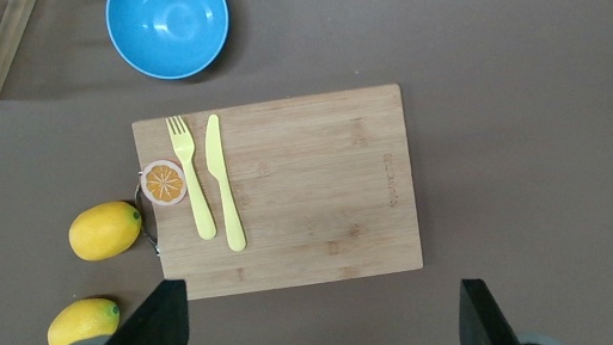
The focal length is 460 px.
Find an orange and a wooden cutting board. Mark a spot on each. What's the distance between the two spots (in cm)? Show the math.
Orange: at (163, 180), depth ≈ 56.8 cm
Wooden cutting board: at (319, 166), depth ≈ 56.7 cm
Difference across the image ≈ 19.4 cm
Depth difference = 56.8 - 56.7 = 0.1 cm
Distance = √(difference across the image² + depth difference²) = √(19.4² + 0.1²) = 19.4 cm
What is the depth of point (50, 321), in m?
0.61
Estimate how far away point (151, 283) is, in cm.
60.2
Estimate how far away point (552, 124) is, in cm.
57.5
